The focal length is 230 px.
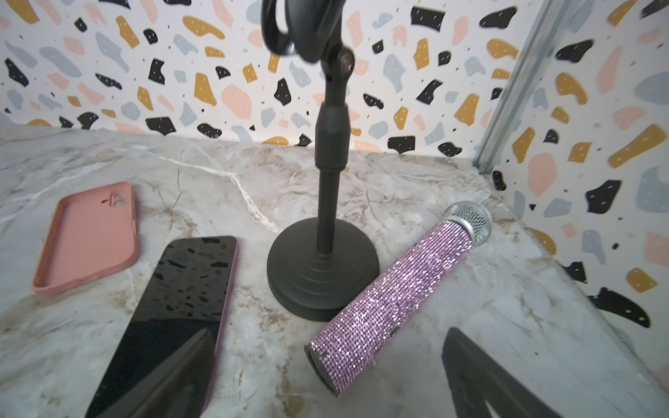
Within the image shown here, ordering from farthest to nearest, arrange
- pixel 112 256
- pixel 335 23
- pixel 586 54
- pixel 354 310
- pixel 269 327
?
pixel 586 54
pixel 112 256
pixel 269 327
pixel 354 310
pixel 335 23

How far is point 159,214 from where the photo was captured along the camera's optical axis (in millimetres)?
293

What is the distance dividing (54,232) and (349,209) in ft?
1.107

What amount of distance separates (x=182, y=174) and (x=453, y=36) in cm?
46.6

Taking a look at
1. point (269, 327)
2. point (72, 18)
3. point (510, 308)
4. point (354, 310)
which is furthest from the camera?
point (72, 18)

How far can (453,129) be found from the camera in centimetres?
44.6

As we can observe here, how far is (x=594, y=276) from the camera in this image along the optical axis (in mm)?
278

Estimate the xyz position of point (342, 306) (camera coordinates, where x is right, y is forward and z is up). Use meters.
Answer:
(0.010, 0.194, -0.077)

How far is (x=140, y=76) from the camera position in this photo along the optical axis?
0.430m

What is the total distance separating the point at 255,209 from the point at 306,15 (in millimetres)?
237

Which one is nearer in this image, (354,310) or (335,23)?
(335,23)

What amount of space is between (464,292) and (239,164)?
1.171ft

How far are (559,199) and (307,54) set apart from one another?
397 mm

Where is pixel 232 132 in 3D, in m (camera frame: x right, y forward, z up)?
(-0.203, 0.486, 0.144)

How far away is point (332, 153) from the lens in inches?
6.36

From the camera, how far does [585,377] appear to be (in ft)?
0.591

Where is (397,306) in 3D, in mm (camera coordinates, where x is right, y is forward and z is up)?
(51, 179, -70)

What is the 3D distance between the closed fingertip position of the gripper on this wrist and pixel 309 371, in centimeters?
10.2

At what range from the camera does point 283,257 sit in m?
0.233

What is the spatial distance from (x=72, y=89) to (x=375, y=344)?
2.187 feet

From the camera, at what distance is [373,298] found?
177 millimetres

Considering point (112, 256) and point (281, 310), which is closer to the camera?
point (281, 310)

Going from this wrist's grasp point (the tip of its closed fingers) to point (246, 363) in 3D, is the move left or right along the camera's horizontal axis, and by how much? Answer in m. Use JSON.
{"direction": "left", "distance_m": 0.062}

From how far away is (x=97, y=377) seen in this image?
166 millimetres

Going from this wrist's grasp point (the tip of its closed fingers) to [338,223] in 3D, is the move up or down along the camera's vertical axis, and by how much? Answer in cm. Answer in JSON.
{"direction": "up", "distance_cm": 3.3}

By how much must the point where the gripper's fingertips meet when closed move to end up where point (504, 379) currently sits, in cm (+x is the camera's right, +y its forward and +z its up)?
(5.1, -2.8, 0.4)

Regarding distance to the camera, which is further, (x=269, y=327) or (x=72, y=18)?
(x=72, y=18)
